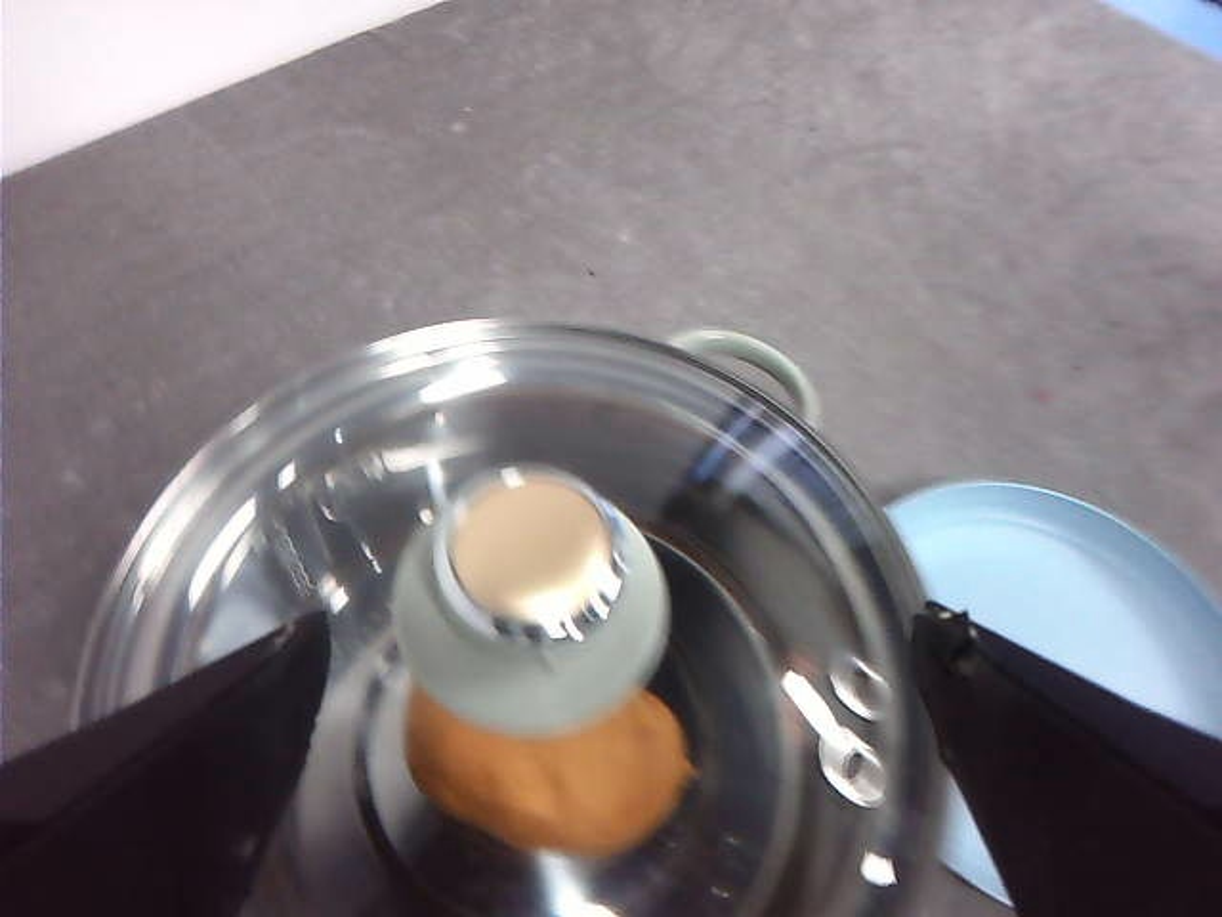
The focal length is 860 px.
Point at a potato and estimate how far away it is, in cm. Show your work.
Pixel: (550, 770)
Opposite edges: (412, 770), (689, 774)
Apparent size = sqrt((689 - 412)^2 + (774 - 770)^2) = 277 px
Real size ≈ 9.4 cm
Distance from the camera = focal length * real size / apparent size = 860 * 9.4 / 277 = 29.2 cm
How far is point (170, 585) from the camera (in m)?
0.262
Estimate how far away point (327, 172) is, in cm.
56.4
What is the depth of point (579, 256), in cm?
53.9
